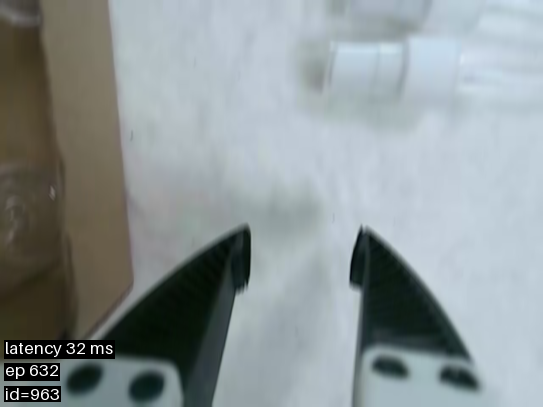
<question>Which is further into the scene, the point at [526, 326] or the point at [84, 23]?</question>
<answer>the point at [526, 326]</answer>
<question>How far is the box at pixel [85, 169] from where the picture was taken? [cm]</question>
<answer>10.1 cm</answer>
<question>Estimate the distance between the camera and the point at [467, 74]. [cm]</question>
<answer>13.7 cm</answer>
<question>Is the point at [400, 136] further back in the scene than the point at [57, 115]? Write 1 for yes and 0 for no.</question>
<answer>1</answer>
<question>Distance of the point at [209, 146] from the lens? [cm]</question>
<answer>13.8 cm</answer>
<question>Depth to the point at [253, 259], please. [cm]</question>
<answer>14.4 cm</answer>
